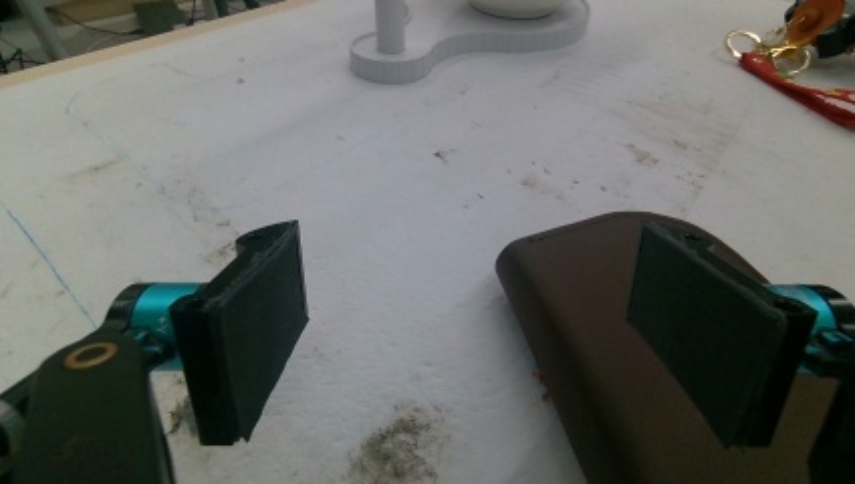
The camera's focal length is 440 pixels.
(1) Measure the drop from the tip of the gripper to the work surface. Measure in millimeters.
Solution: The drop is 54 mm.
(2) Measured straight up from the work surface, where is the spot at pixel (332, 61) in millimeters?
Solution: Its height is 0 mm.
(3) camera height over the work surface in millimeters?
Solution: The camera is at 139 mm.
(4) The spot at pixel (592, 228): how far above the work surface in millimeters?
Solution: It's 26 mm up.
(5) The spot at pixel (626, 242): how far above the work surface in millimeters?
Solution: It's 26 mm up.
